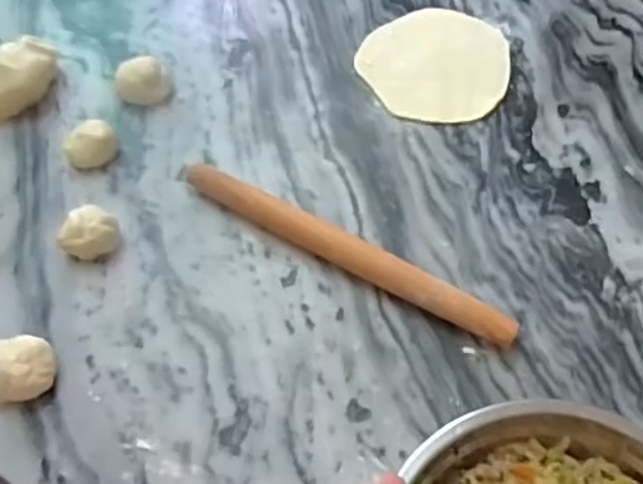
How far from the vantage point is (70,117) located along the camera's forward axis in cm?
65.7

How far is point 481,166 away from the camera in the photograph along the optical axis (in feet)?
1.95

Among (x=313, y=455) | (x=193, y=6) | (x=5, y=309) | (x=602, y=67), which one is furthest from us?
(x=193, y=6)

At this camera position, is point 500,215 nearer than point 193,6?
Yes

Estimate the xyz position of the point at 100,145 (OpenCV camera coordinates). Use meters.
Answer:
(-0.184, -0.080, 0.613)

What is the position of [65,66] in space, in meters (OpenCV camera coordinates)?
(-0.236, -0.161, 0.684)

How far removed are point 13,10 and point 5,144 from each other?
0.17 m

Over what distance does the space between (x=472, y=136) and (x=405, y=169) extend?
6.6 cm

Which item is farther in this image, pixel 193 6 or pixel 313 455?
pixel 193 6

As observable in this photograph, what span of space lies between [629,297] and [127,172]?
41.8cm

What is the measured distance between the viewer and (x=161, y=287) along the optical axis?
1.861 feet

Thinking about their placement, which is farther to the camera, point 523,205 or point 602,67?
point 602,67

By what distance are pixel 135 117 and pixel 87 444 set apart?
0.931 feet

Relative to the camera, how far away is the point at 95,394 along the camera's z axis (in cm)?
53.3

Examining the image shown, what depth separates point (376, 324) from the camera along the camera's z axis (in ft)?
1.76

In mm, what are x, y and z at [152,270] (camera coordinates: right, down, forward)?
(-132, 22, 576)

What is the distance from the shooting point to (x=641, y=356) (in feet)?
1.68

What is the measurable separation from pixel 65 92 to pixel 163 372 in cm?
28.9

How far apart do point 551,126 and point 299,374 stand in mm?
298

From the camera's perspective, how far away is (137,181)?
2.034ft

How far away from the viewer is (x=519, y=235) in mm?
563

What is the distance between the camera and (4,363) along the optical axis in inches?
20.21

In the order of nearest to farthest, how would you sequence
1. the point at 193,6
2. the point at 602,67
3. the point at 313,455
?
the point at 313,455
the point at 602,67
the point at 193,6
